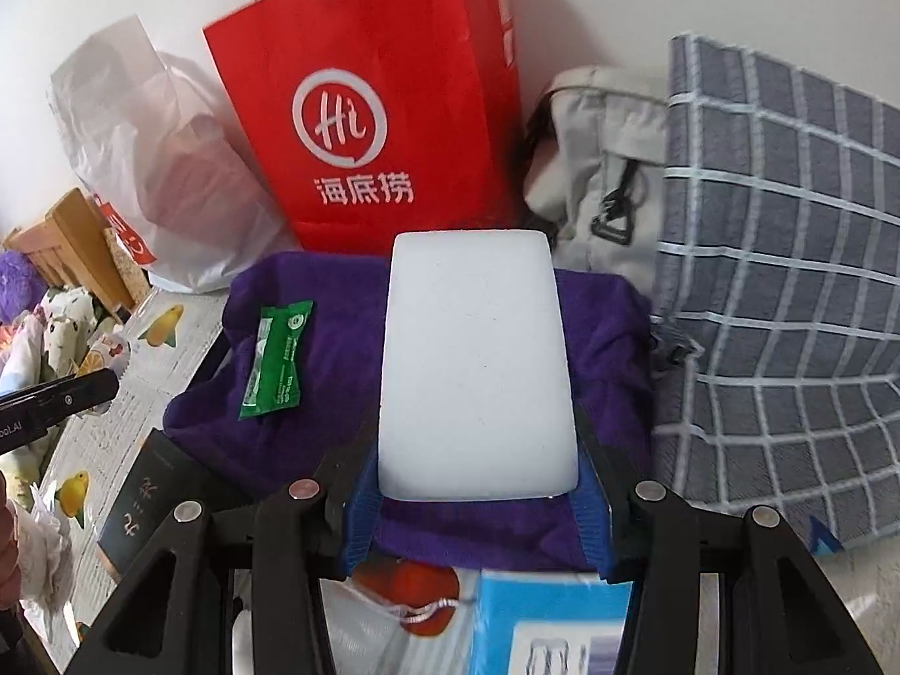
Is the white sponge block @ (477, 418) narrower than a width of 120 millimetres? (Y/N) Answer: Y.
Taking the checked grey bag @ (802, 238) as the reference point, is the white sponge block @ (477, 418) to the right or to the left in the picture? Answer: Left.
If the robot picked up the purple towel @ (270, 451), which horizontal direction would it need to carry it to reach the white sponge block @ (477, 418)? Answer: Right.
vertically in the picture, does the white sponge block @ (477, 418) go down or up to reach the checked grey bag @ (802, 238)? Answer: Up.
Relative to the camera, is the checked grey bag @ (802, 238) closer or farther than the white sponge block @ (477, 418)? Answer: Farther.
